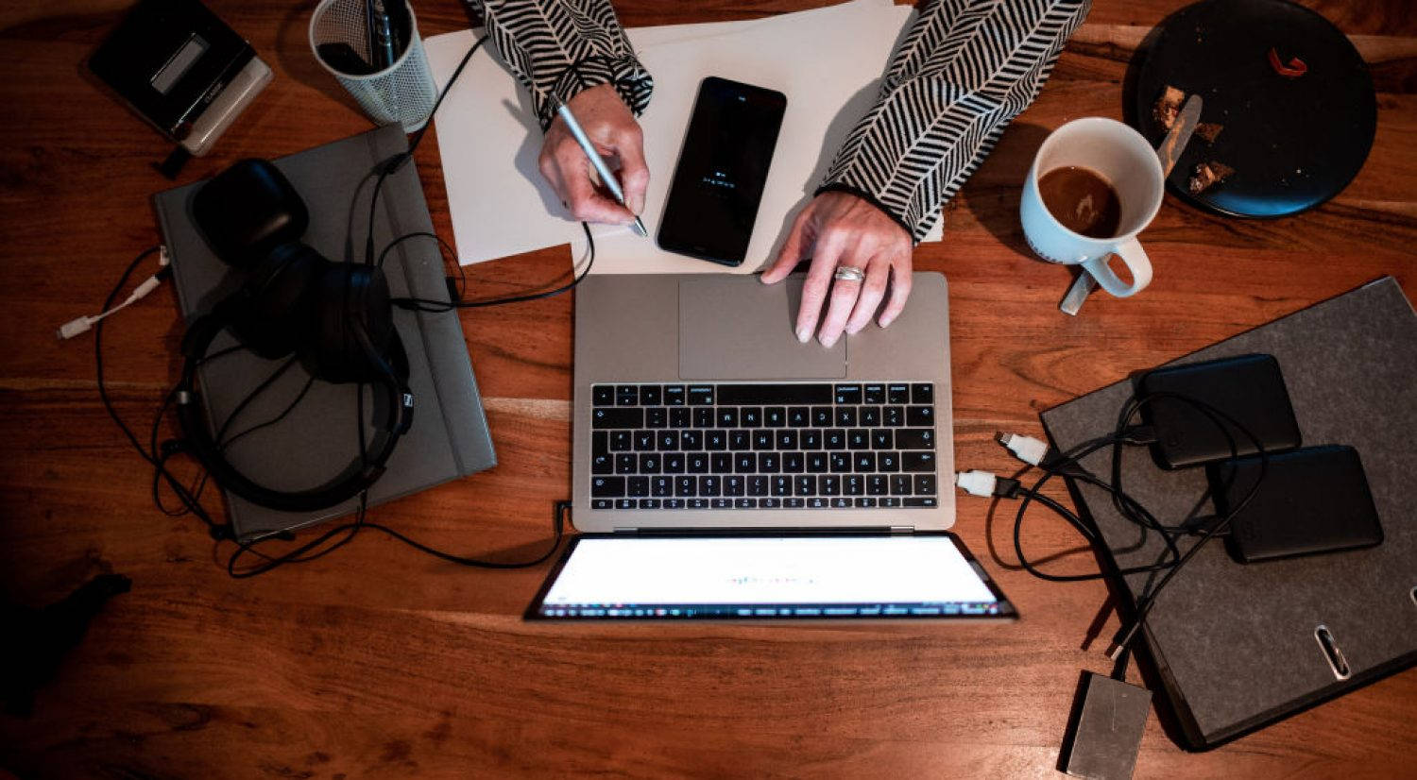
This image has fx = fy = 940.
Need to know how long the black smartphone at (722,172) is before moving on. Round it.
15 cm

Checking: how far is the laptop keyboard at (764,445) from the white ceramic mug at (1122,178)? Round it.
34 cm

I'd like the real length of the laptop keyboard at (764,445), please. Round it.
27 cm

